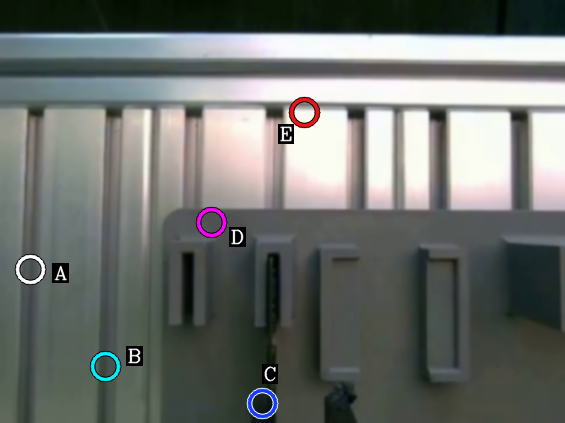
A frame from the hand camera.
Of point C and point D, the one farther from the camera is point D.
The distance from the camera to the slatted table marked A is twenty-two centimetres.
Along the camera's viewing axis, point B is twenty-two centimetres out.
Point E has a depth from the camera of twenty-two centimetres.
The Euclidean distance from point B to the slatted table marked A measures six centimetres.
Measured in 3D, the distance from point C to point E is thirteen centimetres.
